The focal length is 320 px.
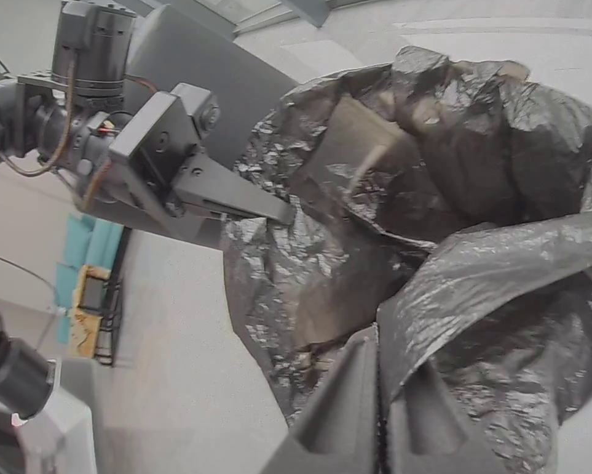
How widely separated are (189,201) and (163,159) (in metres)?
0.032

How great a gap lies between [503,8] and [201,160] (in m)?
0.570

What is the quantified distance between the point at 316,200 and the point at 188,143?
8.7cm

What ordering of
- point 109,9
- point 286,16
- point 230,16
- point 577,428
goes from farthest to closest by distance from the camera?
point 230,16 → point 286,16 → point 577,428 → point 109,9

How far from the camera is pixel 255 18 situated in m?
1.646

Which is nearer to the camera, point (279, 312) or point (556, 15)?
point (279, 312)

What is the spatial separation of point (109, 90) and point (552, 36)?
553 millimetres

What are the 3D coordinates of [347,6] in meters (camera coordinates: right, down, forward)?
(0.135, -0.724, 0.847)

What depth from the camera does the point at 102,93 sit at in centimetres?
20.1

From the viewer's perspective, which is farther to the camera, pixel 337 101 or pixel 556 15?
pixel 556 15

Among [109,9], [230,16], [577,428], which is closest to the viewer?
[109,9]

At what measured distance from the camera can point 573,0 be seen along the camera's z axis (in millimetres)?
277

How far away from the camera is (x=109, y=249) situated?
3.704 metres

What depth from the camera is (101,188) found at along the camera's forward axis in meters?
0.197

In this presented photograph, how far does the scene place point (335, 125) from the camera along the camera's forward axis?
0.575 ft

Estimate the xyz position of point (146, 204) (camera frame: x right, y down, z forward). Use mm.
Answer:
(-96, -18, 202)

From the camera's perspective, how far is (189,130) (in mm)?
190

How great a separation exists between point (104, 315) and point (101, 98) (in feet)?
11.651

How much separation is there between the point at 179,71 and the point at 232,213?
24.3 centimetres

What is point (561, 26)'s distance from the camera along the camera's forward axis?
29.8cm

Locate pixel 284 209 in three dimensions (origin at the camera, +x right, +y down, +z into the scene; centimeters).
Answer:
(-0.7, -1.5, 18.7)

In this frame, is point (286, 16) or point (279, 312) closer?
point (279, 312)

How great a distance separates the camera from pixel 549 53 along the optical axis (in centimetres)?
31.6
